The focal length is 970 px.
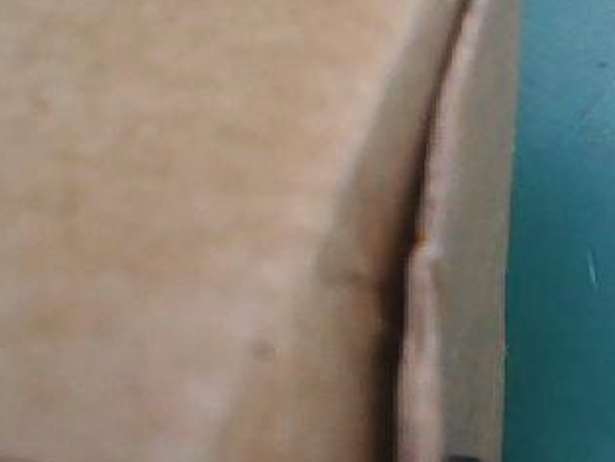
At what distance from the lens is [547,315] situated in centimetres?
25.9

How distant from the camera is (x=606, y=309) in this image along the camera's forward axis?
25.3cm

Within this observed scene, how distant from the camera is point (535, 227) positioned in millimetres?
262

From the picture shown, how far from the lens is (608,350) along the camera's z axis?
25.3 centimetres

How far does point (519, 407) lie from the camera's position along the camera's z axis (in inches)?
10.27

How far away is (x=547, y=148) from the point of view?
262 millimetres

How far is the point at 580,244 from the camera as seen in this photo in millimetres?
257

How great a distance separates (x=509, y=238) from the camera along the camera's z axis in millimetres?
264

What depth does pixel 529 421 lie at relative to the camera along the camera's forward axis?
260 mm
